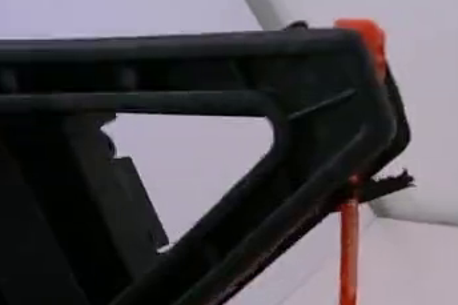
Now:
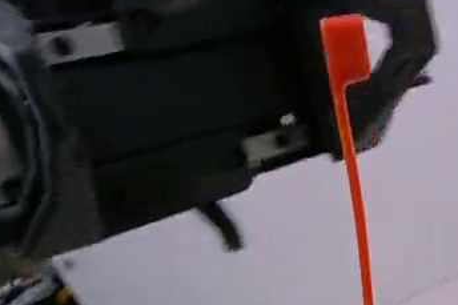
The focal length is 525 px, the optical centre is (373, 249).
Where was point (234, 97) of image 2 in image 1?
moved
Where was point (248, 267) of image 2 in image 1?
out of view
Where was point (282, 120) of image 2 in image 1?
moved
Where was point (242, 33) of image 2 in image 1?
moved
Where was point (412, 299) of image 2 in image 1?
out of view
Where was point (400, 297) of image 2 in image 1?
out of view
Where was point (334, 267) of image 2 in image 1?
out of view
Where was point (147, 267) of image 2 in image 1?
out of view
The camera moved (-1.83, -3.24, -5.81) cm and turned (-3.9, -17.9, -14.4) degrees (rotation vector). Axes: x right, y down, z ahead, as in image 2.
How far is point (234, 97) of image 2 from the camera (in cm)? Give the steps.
In image 1: it moved, so can't triangulate
Estimated depth ≈ 17.8 cm
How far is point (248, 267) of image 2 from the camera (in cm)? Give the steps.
In image 1: out of view, so can't triangulate
Estimated depth ≈ 83.3 cm
